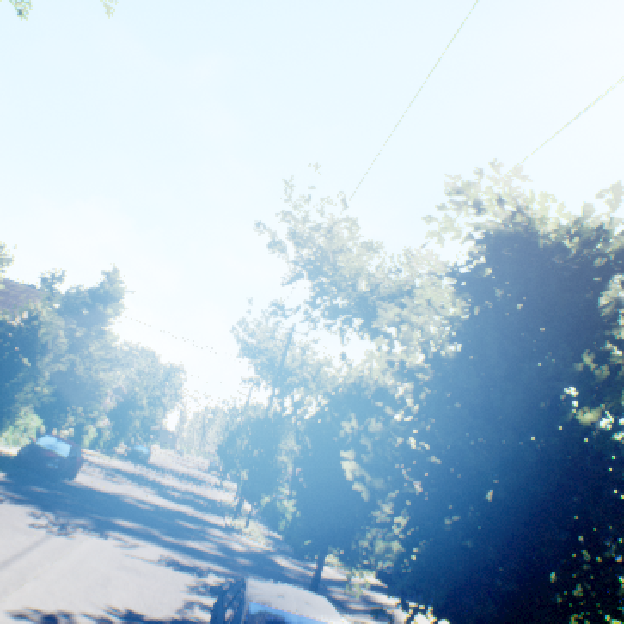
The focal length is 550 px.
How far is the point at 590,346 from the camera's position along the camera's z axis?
6028mm

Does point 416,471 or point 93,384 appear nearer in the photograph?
point 416,471

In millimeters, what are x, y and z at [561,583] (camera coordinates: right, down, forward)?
(2131, 2371, 5348)

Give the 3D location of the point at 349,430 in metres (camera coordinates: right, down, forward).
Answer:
(0.71, 2.49, 12.08)

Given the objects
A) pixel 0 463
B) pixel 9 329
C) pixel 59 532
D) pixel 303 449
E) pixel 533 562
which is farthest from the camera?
pixel 0 463

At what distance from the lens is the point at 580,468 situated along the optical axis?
4.89m

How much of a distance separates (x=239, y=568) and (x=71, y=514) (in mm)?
5673

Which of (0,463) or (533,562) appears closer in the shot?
(533,562)

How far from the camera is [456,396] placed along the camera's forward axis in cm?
610

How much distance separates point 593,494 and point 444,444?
1.20 m

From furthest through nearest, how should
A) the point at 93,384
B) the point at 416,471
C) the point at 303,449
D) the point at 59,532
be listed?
the point at 93,384, the point at 59,532, the point at 303,449, the point at 416,471

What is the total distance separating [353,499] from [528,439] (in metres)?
7.49

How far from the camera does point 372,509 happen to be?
1223cm

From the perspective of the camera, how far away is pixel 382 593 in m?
22.6

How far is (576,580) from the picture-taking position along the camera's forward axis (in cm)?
509

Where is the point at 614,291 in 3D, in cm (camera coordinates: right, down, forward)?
(304, -23, 617)

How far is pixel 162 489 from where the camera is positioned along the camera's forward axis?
35128mm

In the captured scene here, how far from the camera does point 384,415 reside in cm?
1342

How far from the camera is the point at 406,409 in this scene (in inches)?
210

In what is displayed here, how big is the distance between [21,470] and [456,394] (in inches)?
808

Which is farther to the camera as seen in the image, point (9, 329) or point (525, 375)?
point (9, 329)

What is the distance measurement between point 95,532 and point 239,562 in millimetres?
5640

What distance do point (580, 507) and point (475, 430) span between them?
3.27ft
